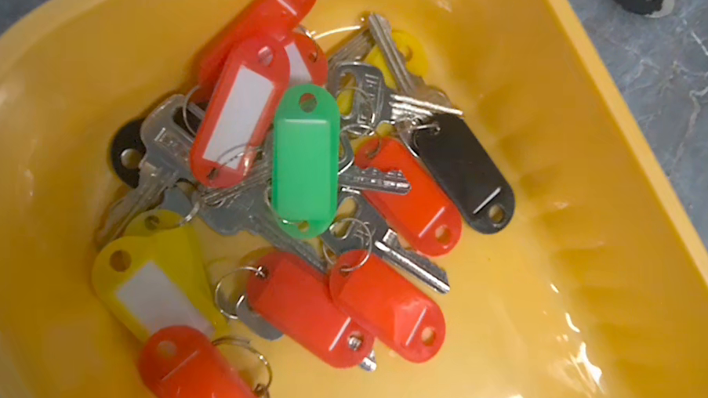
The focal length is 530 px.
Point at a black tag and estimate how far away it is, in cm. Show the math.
Location: (458, 162)
Edge pixels: (427, 121), (506, 225)
Size in the image = sqrt((506 - 427)^2 + (225 - 121)^2) = 131 px
Real size: about 4.9 cm
Distance = focal length * real size / size in the image = 530 * 4.9 / 131 = 19.8 cm
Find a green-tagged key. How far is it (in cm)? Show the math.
Location: (306, 123)
Edge pixels: (303, 237), (308, 85)
Size in the image = sqrt((308 - 303)^2 + (237 - 85)^2) = 152 px
Real size: about 4.9 cm
Distance = focal length * real size / size in the image = 530 * 4.9 / 152 = 17.1 cm
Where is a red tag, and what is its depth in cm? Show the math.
Location: (374, 292)
Edge pixels: (334, 264), (440, 347)
Size in the image = sqrt((440 - 334)^2 + (347 - 264)^2) = 135 px
Real size: about 4.8 cm
Distance = focal length * real size / size in the image = 530 * 4.8 / 135 = 18.8 cm
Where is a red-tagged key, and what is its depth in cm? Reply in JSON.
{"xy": [186, 370], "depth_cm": 16.4}
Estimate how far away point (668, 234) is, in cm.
15.4
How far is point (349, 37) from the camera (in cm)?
19.8
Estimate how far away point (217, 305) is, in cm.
17.5
